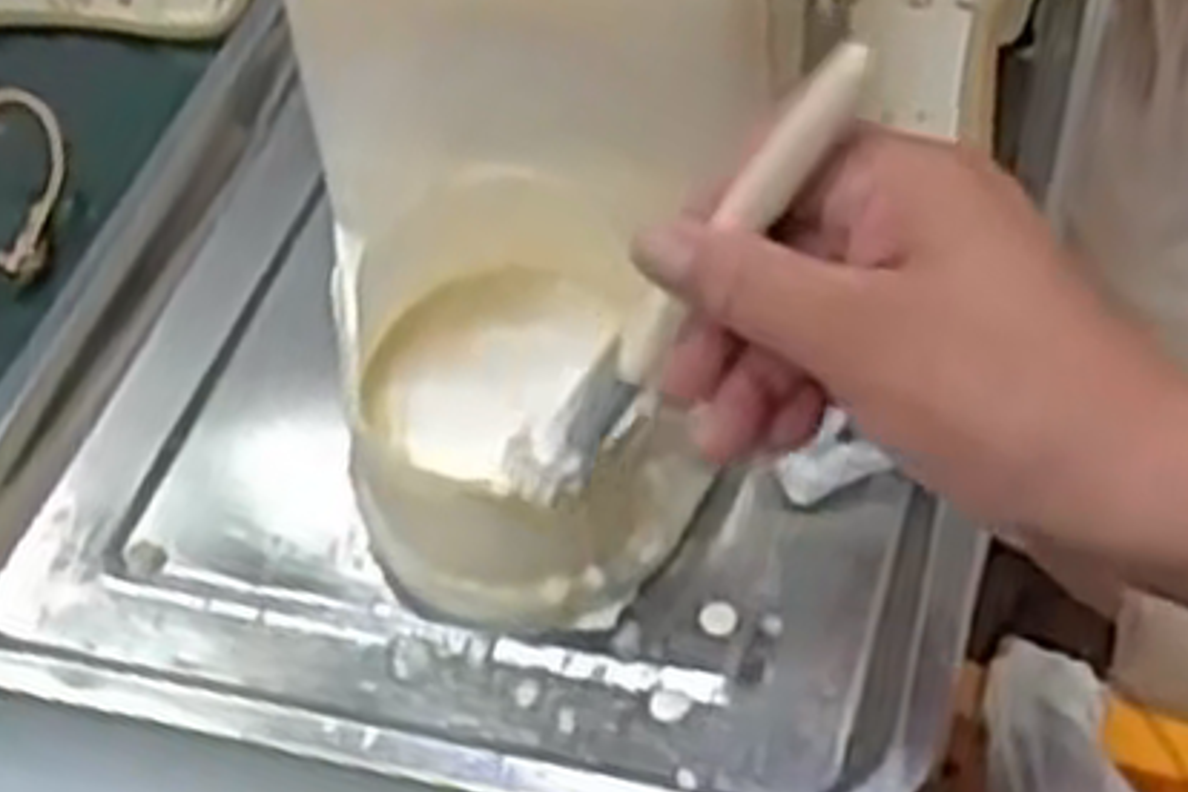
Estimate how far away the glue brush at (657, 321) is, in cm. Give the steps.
Opposite edges: (870, 62), (518, 497)
Actual span across the line of sight ≈ 13.4 cm
Span in pixels = √((870 - 518)² + (497 - 62)²) = 560 px
Focal length ≈ 2120 px
Distance from the camera = focal length · actual span / span in pixels = 2120 · 13.4 / 560 = 50.7 cm
